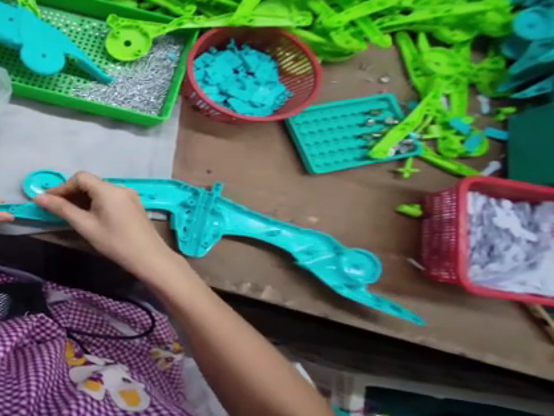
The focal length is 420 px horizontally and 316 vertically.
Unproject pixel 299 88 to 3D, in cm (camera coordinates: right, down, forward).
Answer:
(2.2, -16.9, 52.6)

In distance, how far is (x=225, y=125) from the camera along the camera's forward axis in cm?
48.8

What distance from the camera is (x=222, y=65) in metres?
0.484

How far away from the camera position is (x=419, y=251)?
0.588 metres

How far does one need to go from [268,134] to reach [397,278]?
235mm

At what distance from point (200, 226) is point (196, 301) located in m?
0.114

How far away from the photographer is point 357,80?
1.915ft

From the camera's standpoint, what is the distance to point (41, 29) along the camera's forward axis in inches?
13.18

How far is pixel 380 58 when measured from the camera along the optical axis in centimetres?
60.6

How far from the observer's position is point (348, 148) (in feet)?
1.807

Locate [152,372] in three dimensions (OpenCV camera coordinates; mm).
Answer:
(-124, 245, 488)

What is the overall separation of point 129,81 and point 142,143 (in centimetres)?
8.6

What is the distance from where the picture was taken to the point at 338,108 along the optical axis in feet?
1.821

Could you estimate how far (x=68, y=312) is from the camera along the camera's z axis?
440 millimetres

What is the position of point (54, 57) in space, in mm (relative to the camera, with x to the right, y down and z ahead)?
(-179, -185, 346)
